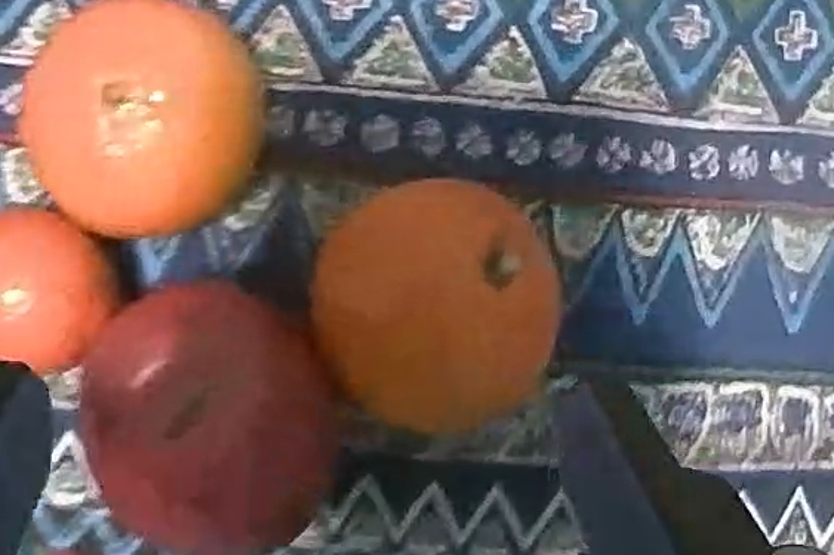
<question>If the robot grabbed the red apple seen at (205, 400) when it meant to grab the orange seen at (434, 301), did it err to the right or left?
1. right
2. left</question>
<answer>2</answer>
<question>To decrease the gap between the orange seen at (434, 301) and the red apple by moving only the orange seen at (434, 301), do I sweep it left or right in the image?
1. right
2. left</question>
<answer>2</answer>
